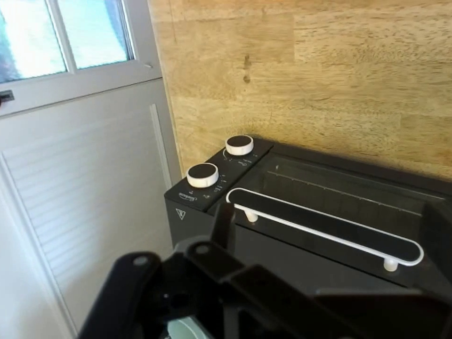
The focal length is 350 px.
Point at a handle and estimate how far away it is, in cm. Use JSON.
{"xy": [385, 245], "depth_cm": 30.4}
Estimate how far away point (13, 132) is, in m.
1.309
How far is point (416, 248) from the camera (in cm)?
29.9
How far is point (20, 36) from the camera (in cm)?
130.0
